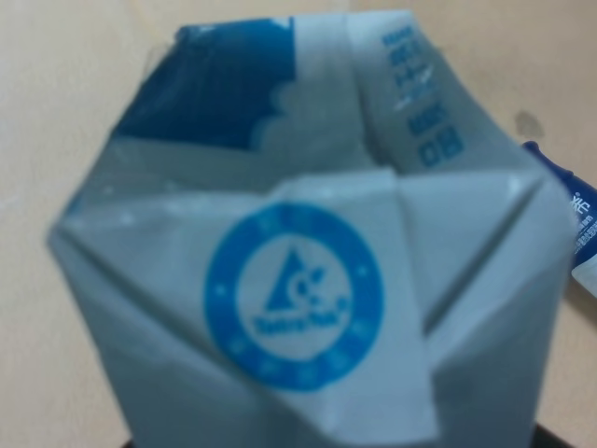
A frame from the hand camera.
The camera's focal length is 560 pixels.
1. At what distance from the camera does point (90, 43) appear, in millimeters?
~341 millimeters.
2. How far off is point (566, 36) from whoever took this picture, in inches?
~15.1 inches.
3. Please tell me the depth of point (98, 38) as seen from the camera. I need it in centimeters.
~34.2 centimeters.
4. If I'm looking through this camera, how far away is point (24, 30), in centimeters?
~34.8 centimeters.
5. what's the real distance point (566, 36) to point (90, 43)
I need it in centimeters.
~30.9 centimeters.
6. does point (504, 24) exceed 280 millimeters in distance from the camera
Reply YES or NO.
YES.
